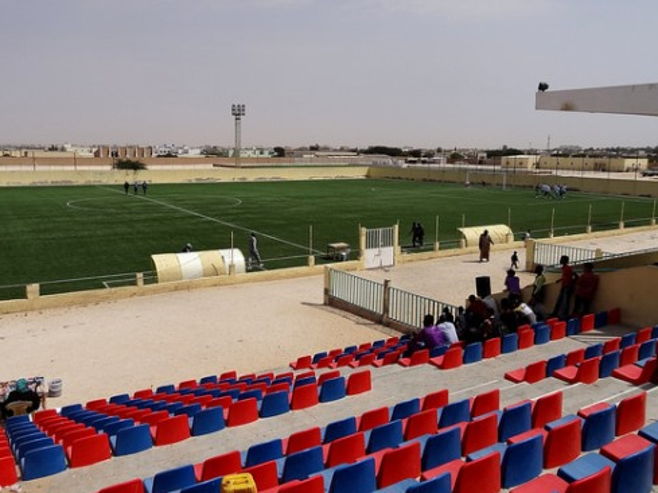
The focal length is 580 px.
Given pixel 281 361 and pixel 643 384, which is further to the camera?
pixel 281 361

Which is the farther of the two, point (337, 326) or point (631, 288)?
point (337, 326)

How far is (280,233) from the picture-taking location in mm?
34895

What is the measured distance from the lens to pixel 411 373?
10.5m

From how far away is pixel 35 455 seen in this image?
691 centimetres

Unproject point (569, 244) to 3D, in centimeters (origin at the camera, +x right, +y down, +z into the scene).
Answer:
(1282, -11, 3139)

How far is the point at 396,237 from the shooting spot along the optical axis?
1034 inches

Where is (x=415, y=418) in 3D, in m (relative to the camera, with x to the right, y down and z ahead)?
(0.98, 1.97, 6.73)

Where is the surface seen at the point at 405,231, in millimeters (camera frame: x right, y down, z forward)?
(4887, -987, 37321)

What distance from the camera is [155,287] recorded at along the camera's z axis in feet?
69.6

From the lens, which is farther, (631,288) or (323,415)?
(631,288)

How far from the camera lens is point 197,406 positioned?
30.0 ft

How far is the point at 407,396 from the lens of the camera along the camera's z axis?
9342mm

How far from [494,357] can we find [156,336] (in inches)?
386

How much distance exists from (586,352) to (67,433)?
8222 mm

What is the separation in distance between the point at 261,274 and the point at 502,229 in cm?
1429

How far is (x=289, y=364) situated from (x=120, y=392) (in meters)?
3.99

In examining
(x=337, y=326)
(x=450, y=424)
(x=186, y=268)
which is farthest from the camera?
(x=186, y=268)

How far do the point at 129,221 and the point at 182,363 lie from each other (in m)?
26.0

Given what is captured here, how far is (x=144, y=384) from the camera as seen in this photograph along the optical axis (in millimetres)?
13490

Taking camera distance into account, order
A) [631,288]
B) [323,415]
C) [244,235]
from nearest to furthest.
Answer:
[323,415] < [631,288] < [244,235]

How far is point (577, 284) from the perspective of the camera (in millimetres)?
15053

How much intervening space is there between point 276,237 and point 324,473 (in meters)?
28.2
